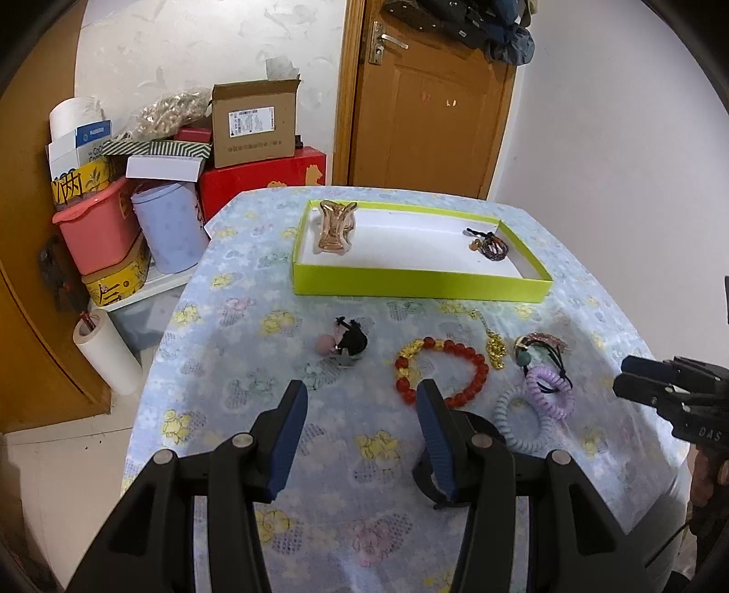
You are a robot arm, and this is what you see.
The camera is separated from the point at (530, 415) by 175 millimetres.
Seen from the camera, the point at (318, 80) lies at a depth of 701 millimetres.
Between the point at (494, 427) and the point at (355, 519), the one that lies farther from the camera is the point at (494, 427).
The camera sees the point at (148, 276) at a depth of 655 millimetres.
The distance between the camera and the point at (294, 178) comes out to 772 millimetres.
